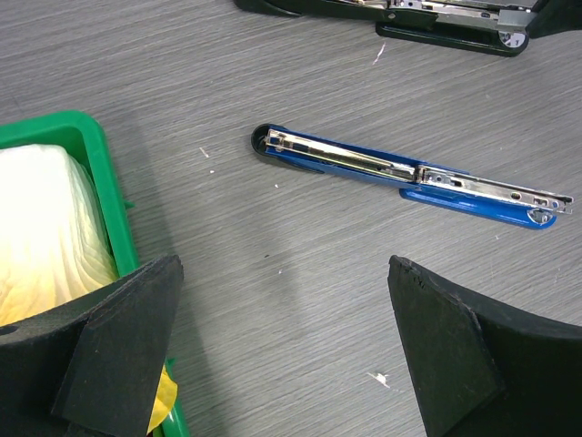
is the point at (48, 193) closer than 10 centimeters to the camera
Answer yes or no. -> no
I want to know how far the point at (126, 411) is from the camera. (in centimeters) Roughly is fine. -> about 10 centimeters
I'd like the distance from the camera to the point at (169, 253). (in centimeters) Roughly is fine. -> about 29 centimeters
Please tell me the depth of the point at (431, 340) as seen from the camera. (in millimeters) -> about 106 millimeters
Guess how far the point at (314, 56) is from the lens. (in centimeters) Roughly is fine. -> about 32 centimeters
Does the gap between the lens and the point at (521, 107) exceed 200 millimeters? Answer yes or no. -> yes
